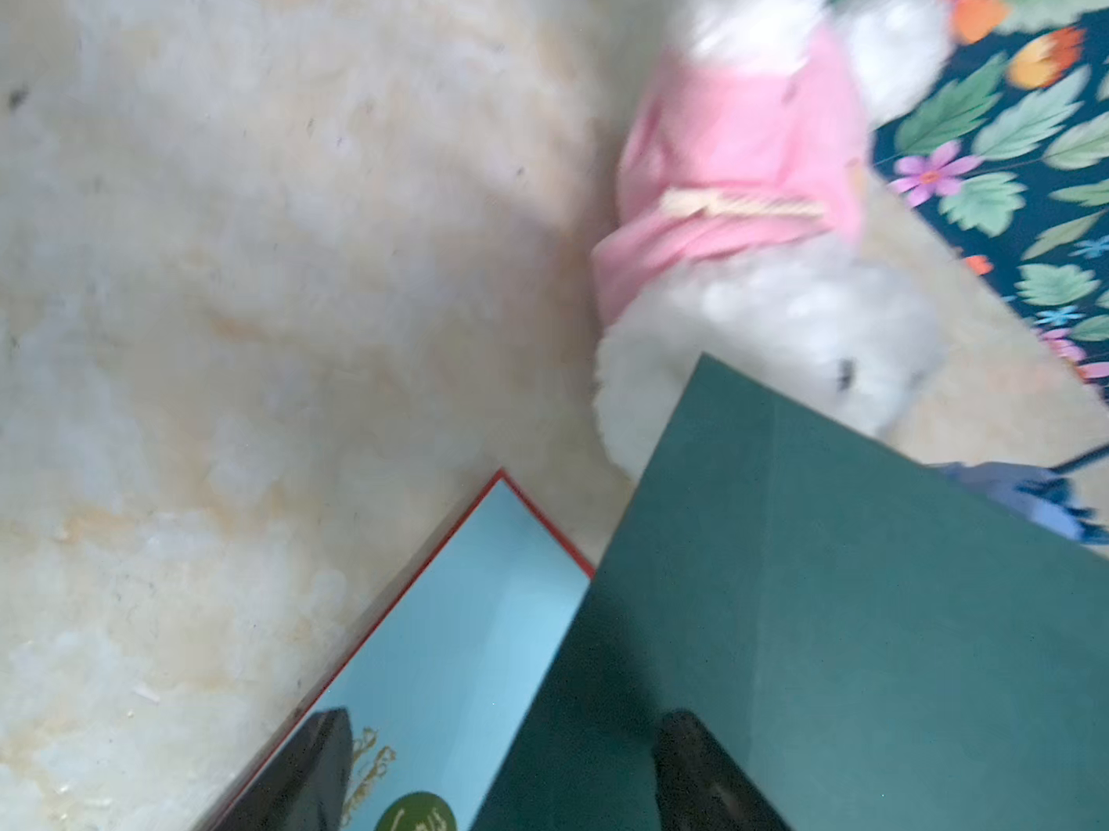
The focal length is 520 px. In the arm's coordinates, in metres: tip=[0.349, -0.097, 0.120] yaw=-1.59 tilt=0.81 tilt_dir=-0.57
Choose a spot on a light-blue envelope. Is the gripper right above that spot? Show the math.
Light-blue envelope: at (459, 642)
Spot straight below the gripper: (511, 735)
Gap right in the picture ~ 0.036 m (as if seen from straight overhead; perspective puts the point's pixel left of the landing spot)
Gap up in the picture ~ -0.002 m
Picture right, in the arm's axes = (cos(yaw), sin(yaw)) = (cos(-1.59), sin(-1.59)) = (-0.019, -1.000)
Picture up, in the arm's axes = (-sin(yaw), cos(yaw)) = (1.000, -0.019)
Move = gap right * picture right + gap up * picture up = 0.036 * (-0.019, -1.000) + (-0.002) * (1.000, -0.019) = (-0.003, -0.036) m
Target = tip + move = (0.349, -0.097) + (-0.003, -0.036) = (0.346, -0.133) m
Length of the move = sqrt((-0.003)**2 + (-0.036)**2) = 0.036 m
Lined up (within 0.02 m)? 0.036 >= 0.02, so no
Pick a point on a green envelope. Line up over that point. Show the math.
Green envelope: at (881, 620)
Spot straight below the gripper: (511, 735)
Gap right in the picture ~ 0.081 m
Gap up in the picture ~ 0.017 m
Picture right, in the arm's axes = (cos(yaw), sin(yaw)) = (cos(-1.59), sin(-1.59)) = (-0.019, -1.000)
Picture up, in the arm's axes = (-sin(yaw), cos(yaw)) = (1.000, -0.019)
Move = gap right * picture right + gap up * picture up = 0.081 * (-0.019, -1.000) + 0.017 * (1.000, -0.019) = (0.015, -0.081) m
Target = tip + move = (0.349, -0.097) + (0.015, -0.081) = (0.364, -0.178) m
Length of the move = sqrt(0.015**2 + (-0.081)**2) = 0.082 m
Already lined up (within 0.02 m)? 0.082 >= 0.02, so no
